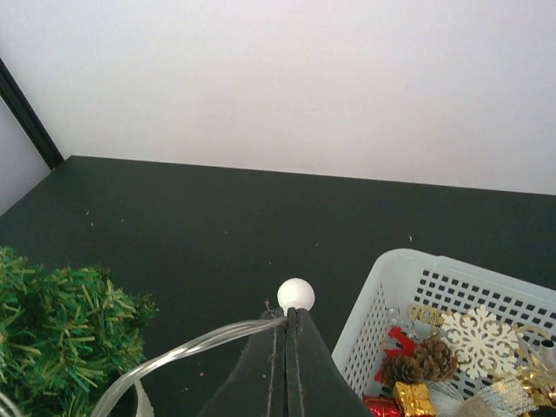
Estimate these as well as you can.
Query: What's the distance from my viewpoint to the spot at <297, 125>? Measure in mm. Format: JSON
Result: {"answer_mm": 620}
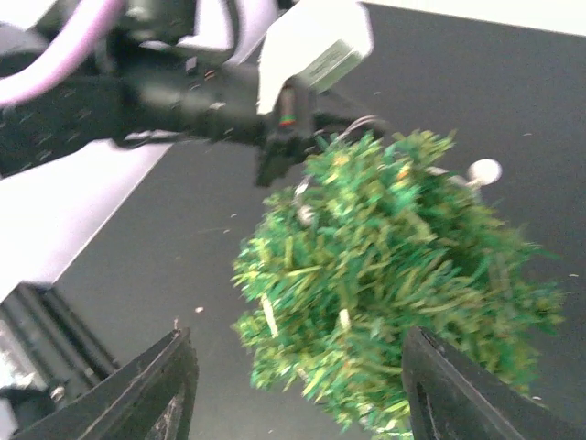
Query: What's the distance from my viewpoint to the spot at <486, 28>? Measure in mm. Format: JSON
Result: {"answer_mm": 535}
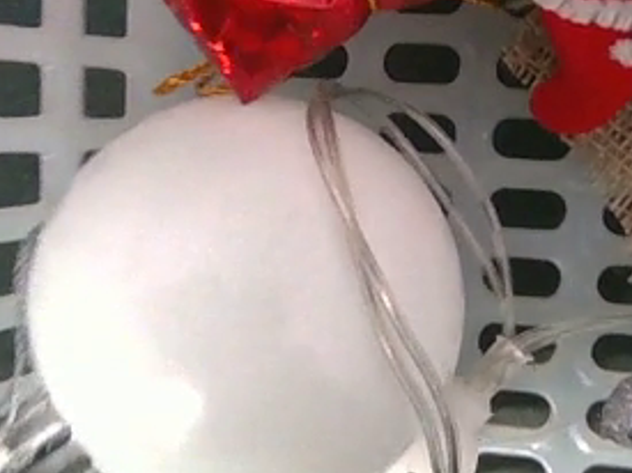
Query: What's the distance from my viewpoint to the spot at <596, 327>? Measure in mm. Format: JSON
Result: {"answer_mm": 120}
